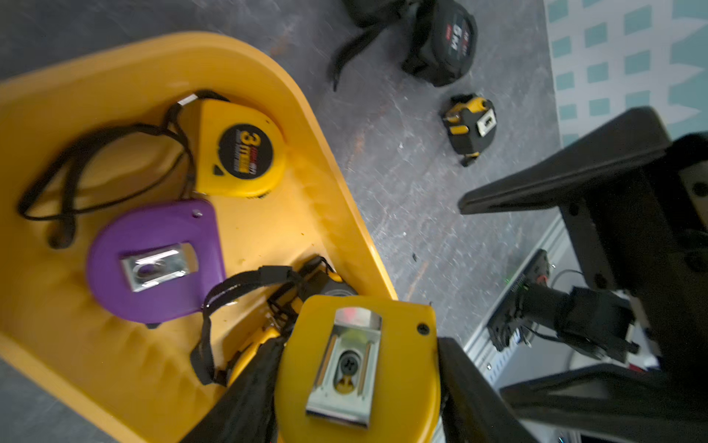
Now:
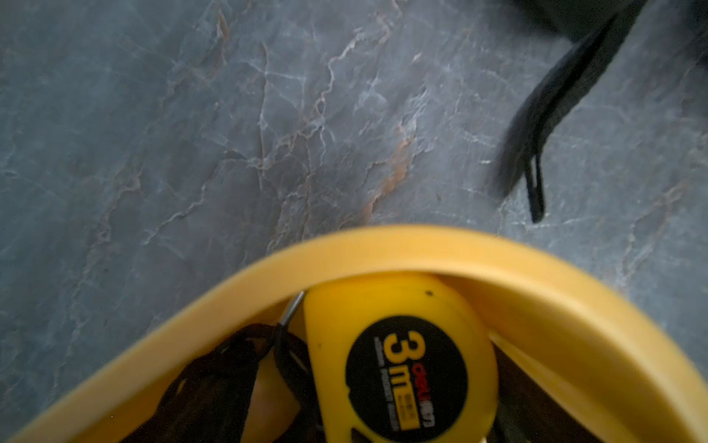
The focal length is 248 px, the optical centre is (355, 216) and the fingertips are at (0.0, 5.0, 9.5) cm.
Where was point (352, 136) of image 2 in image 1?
[258, 17]
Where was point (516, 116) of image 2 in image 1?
[336, 49]
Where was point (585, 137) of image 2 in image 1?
[359, 71]
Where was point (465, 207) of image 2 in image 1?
[309, 79]
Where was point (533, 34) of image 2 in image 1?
[347, 18]
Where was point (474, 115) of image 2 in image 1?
[319, 39]
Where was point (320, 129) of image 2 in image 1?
[240, 4]
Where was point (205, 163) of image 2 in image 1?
out of view
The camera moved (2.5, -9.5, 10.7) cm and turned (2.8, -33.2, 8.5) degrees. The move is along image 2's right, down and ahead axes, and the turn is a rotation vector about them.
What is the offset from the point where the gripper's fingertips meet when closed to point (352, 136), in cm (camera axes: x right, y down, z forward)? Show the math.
Same point in image 1: (258, 17)
Lens distortion: small, but non-square pixels can throw off triangulation
Depth by eye ≈ 9.6 cm
Right of the camera ≈ -0.1 cm
Down from the camera ≈ -2.9 cm
From the fingertips = (right, down, depth) - fingertips = (-0.1, -2.9, 9.6) - (0.0, 5.0, 9.5) = (-0.1, -7.9, 0.1) cm
Between the fingers? no
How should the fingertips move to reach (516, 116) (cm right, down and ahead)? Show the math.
Same point in image 1: (336, 49)
Lens distortion: small, but non-square pixels can throw off triangulation
Depth by eye ≈ 9.5 cm
Right of the camera ≈ 6.2 cm
Down from the camera ≈ -3.6 cm
From the fingertips = (right, down, depth) - fingertips = (6.2, -3.6, 9.5) - (0.0, 5.0, 9.5) = (6.2, -8.6, 0.0) cm
Between the fingers? no
